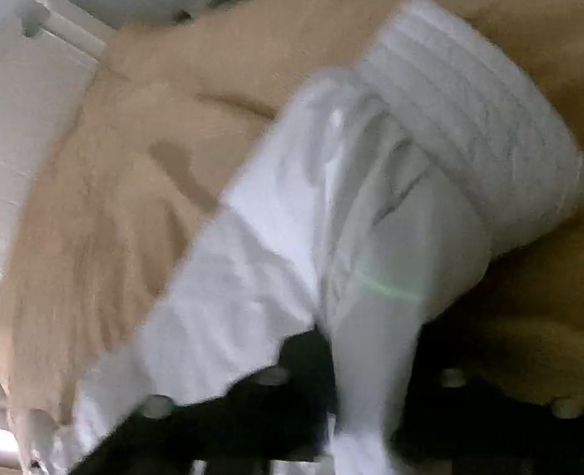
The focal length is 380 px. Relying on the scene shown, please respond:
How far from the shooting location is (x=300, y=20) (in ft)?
0.78

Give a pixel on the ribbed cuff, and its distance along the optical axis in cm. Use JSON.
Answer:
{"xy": [479, 128], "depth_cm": 9.9}

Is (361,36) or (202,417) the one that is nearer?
(202,417)

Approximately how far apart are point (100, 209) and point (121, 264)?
0.18 metres

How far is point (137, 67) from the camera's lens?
2.039ft

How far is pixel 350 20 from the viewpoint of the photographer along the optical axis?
20.4 cm

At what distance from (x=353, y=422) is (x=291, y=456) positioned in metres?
0.02

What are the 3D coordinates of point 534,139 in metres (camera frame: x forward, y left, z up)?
(0.093, -0.070, 0.029)

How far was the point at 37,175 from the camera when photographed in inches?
51.29

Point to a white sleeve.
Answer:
(363,220)

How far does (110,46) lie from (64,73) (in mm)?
249

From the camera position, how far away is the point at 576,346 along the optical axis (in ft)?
0.28

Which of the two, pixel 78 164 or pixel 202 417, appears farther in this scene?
pixel 78 164

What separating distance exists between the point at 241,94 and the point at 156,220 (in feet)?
0.40

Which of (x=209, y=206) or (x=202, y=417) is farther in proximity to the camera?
(x=209, y=206)

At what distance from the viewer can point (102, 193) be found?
496mm

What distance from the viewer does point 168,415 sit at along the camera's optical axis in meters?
0.07

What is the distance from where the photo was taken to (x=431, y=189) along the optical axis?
0.304 ft

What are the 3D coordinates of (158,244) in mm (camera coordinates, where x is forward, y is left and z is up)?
(287, 104, -6)
